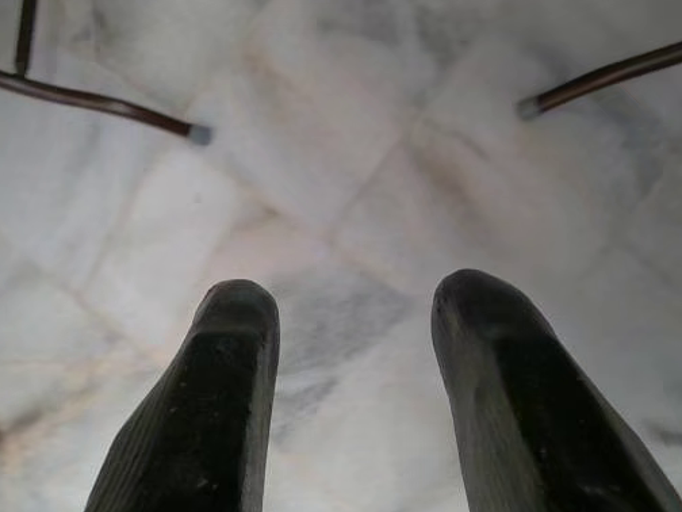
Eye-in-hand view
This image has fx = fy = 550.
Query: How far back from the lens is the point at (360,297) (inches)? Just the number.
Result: 26.9
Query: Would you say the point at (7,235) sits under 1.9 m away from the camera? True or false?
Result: True
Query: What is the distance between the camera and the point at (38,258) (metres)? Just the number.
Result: 0.773
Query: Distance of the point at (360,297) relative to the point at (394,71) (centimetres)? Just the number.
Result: 31.2
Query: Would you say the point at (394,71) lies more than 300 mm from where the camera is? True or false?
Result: True
